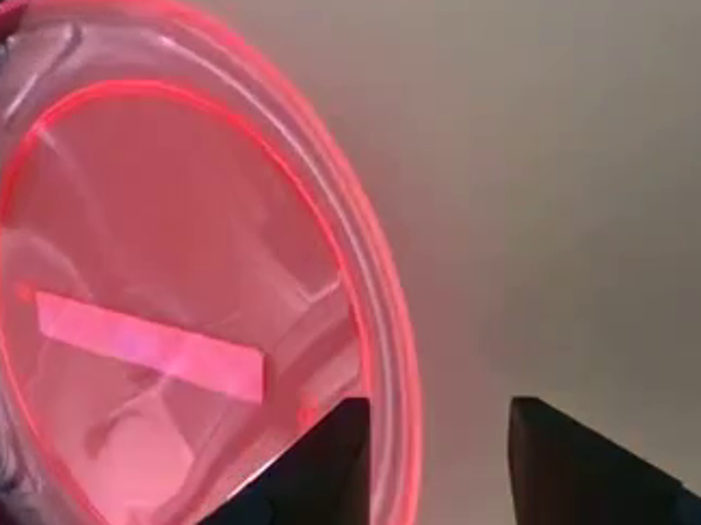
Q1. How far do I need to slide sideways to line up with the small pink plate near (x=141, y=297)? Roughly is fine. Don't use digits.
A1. six centimetres to the left

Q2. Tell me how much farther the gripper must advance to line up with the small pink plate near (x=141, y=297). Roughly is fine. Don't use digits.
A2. six centimetres

